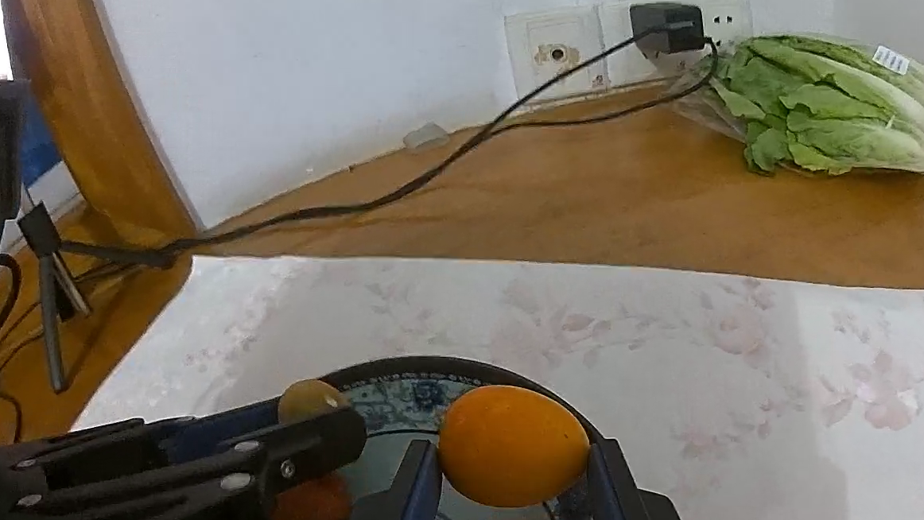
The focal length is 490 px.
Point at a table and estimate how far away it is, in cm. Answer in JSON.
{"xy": [596, 207], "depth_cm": 29.0}
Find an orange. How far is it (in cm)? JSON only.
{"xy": [514, 448], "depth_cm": 11.2}
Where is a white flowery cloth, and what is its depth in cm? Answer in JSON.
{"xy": [835, 390], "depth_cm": 16.1}
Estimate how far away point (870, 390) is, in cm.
15.6
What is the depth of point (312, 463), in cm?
12.9
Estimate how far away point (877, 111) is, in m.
0.248
